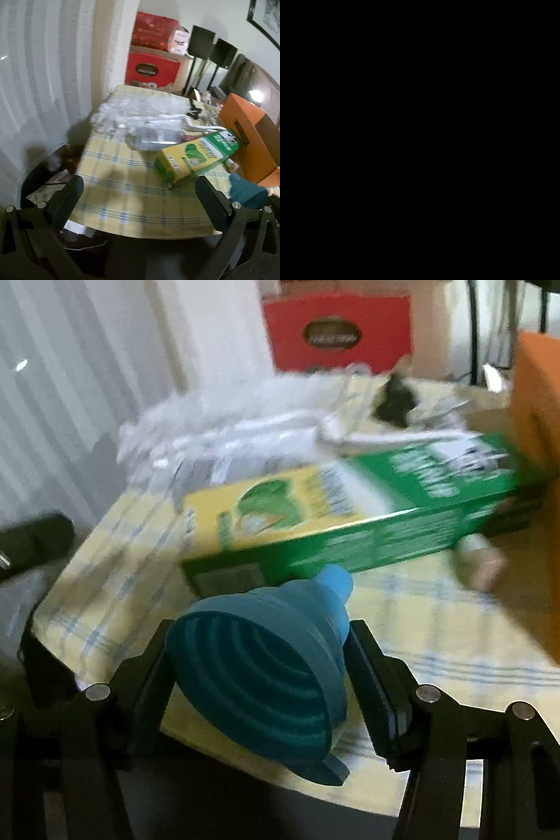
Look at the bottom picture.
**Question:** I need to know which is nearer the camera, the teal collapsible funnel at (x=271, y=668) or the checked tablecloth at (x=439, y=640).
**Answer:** The teal collapsible funnel

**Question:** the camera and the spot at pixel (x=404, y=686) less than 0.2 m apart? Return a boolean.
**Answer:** True

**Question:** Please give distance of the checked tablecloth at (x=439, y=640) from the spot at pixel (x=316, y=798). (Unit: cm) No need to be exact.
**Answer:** About 10 cm

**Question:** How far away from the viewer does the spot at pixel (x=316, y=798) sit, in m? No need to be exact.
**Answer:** About 0.13 m

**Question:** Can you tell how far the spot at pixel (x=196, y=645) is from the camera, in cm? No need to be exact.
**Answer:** About 10 cm

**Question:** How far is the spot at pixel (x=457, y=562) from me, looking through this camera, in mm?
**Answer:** About 192 mm

